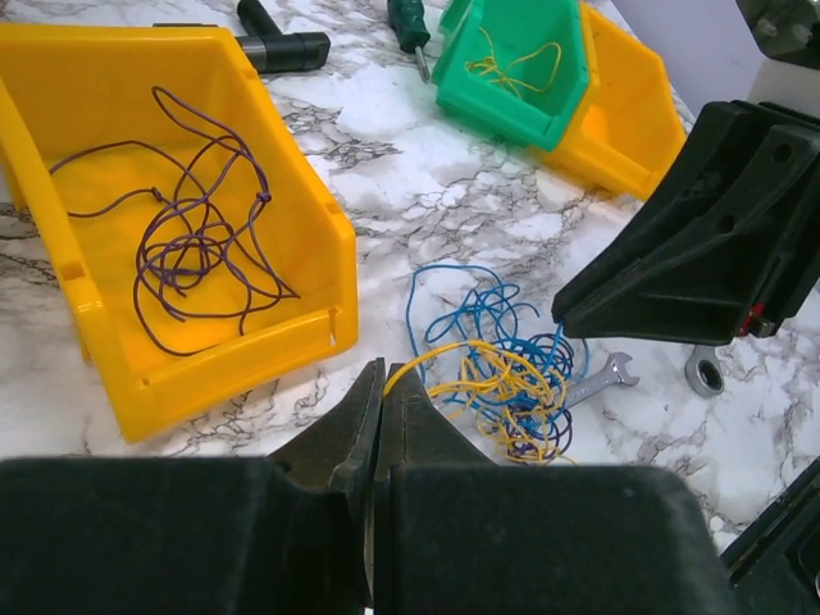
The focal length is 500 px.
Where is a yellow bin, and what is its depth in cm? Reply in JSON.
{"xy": [74, 83], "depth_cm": 23.9}
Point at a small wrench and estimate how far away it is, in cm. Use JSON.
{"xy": [613, 374], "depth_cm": 39.5}
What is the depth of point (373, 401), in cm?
11.1
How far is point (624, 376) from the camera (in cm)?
39.8
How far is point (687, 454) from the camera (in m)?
0.396
